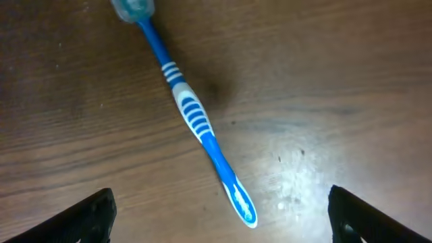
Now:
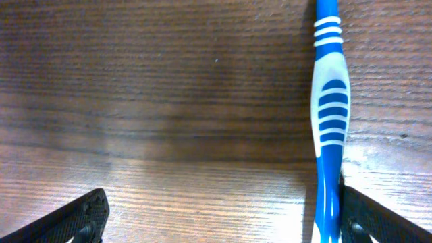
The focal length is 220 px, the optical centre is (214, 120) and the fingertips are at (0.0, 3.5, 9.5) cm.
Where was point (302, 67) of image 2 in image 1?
[159, 96]
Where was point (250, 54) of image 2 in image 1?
[123, 96]
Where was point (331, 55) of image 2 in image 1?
[179, 84]
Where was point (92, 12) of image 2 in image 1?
out of view
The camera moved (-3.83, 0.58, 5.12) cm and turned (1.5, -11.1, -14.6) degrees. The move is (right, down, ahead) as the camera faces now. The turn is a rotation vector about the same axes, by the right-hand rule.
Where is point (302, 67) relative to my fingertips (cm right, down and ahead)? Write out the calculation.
Match in image 1: (159, 96)
Lens distortion: small
With the camera's turn undone = (159, 96) rotated by (-1.5, 11.1, 14.6) degrees = (209, 95)
Parallax in x = 209 - 302 = -93 px
Pixels from centre = 209 - 214 = -5 px
Depth = (focal length * move right - pixels from centre * move ahead) / parallax = (220 * (-3.83) - (-5) * 5.12) / (-93) = (-842.6 - (-25.6)) / (-93) = -817 / (-93) = 8.8 cm
Right of the camera = (x - centre x) * depth / focal length = (302 - 214) * 8.8 / 220 = 3.5 cm
Down from the camera = (y - centre y) * depth / focal length = (67 - 120) * 8.8 / 220 = -2.1 cm
From the fingertips = (right, down, depth) - fingertips = (3.5, -2.1, 8.8) - (0.0, 3.5, 9.5) = (3.5, -5.6, -0.7) cm
Between the fingers? no
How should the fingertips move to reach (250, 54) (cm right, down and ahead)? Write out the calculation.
Match in image 1: (123, 96)
Lens distortion: small
With the camera's turn undone = (123, 96) rotated by (-1.5, 11.1, 14.6) degrees = (177, 87)
Parallax in x = 177 - 250 = -73 px
Pixels from centre = 177 - 214 = -37 px
Depth = (focal length * move right - pixels from centre * move ahead) / parallax = (220 * (-3.83) - (-37) * 5.12) / (-73) = (-842.6 - (-189.44)) / (-73) = -653.16 / (-73) = 8.9 cm
Right of the camera = (x - centre x) * depth / focal length = (250 - 214) * 8.9 / 220 = 1.5 cm
Down from the camera = (y - centre y) * depth / focal length = (54 - 120) * 8.9 / 220 = -2.7 cm
From the fingertips = (right, down, depth) - fingertips = (1.5, -2.7, 8.9) - (0.0, 3.5, 9.5) = (1.5, -6.2, -0.6) cm
Between the fingers? no
